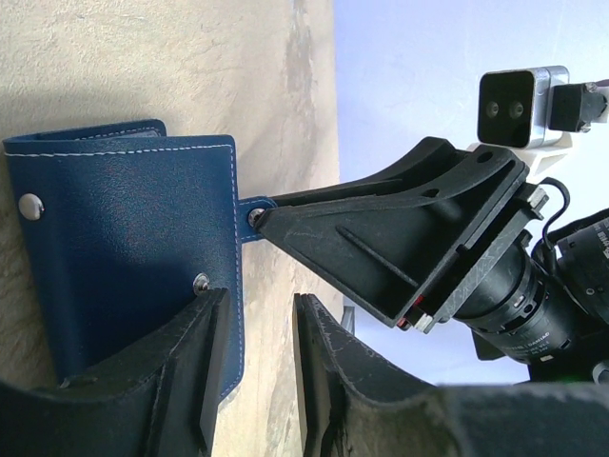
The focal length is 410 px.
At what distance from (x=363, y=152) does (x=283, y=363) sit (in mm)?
318

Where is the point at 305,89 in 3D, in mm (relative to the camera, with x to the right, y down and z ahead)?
(1, -123, 365)

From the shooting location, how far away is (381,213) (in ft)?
0.651

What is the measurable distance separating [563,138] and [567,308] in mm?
100

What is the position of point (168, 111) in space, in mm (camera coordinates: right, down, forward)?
(-57, -49, 170)

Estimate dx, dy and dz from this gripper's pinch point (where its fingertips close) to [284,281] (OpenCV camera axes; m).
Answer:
(-0.001, 0.019, 0.198)

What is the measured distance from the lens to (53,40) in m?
0.113

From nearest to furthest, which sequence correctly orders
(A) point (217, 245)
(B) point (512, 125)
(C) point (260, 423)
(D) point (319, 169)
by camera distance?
(A) point (217, 245), (B) point (512, 125), (C) point (260, 423), (D) point (319, 169)

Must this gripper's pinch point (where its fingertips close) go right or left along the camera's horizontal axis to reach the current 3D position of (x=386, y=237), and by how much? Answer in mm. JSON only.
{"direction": "right", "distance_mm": 56}

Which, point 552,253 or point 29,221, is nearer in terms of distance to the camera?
point 29,221

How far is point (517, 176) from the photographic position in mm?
197

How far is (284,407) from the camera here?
1.213 ft

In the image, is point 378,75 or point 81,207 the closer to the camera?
point 81,207

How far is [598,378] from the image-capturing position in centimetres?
24.8

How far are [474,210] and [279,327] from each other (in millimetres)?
196

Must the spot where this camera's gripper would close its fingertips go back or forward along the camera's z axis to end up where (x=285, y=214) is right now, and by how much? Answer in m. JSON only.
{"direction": "forward", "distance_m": 0.039}

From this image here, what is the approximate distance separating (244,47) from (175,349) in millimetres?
200

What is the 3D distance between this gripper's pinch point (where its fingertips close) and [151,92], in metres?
0.090

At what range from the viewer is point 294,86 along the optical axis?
33.2 centimetres

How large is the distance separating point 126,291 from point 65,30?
0.079 meters

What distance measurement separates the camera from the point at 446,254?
0.201 metres

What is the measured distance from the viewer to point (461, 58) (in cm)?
47.9

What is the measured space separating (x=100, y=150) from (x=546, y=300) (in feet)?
0.797

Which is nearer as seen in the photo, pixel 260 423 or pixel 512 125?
pixel 512 125

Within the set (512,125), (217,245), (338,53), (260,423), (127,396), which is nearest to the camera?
(127,396)

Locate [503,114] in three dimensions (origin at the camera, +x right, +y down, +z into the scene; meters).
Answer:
(0.112, -0.064, 0.238)

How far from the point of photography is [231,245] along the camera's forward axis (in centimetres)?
15.2
